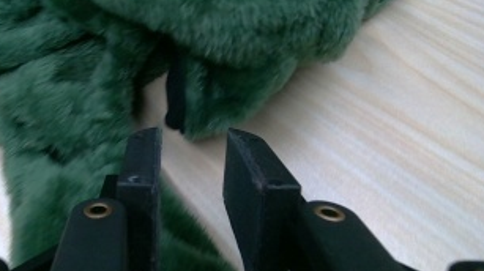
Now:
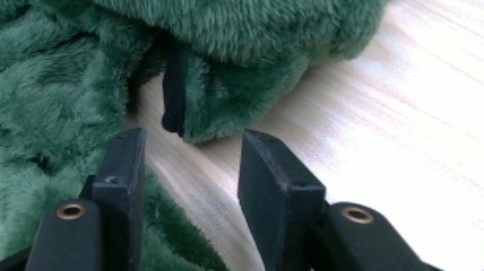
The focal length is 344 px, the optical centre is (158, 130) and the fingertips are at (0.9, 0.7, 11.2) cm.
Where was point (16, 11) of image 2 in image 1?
[28, 12]
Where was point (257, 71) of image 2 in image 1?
[250, 72]
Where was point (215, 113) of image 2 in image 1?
[213, 112]
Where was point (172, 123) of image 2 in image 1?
[175, 121]
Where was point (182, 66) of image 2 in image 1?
[182, 70]
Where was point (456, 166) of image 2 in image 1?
[426, 169]
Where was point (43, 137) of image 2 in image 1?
[55, 131]
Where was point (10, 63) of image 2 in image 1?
[24, 61]
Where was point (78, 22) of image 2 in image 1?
[87, 26]
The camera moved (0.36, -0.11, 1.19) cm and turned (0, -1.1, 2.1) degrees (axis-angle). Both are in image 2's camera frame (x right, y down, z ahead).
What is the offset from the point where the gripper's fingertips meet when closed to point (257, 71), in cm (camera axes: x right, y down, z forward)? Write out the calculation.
Match in image 1: (250, 72)
Lens distortion: small
With the camera's turn undone = (250, 72) rotated by (0, 1.1, -2.1) degrees = (255, 68)
Shift in y = 68 − 71 = -3 px, too small to triangulate
Depth ≈ 11.9 cm
Right of the camera = (x − centre x) × depth / focal length = (257 − 158) × 11.9 / 344 = 3.4 cm
Down from the camera = (y − centre y) × depth / focal length = (71 − 130) × 11.9 / 344 = -2.0 cm
Offset = (right, down, depth) − fingertips = (3.4, -2.0, 11.9) − (0.9, 0.7, 11.2) = (2.5, -2.7, 0.7) cm
Between the fingers? no
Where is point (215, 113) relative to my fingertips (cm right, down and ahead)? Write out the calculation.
Match in image 1: (213, 112)
Lens distortion: small
With the camera's turn undone = (213, 112) rotated by (0, 1.1, -2.1) degrees = (219, 110)
Shift in x = 219 − 215 = 4 px, too small to triangulate
Depth ≈ 12.7 cm
Right of the camera = (x − centre x) × depth / focal length = (215 − 158) × 12.7 / 344 = 2.1 cm
Down from the camera = (y − centre y) × depth / focal length = (113 − 130) × 12.7 / 344 = -0.6 cm
Offset = (right, down, depth) − fingertips = (2.1, -0.6, 12.7) − (0.9, 0.7, 11.2) = (1.2, -1.3, 1.5) cm
Between the fingers? no
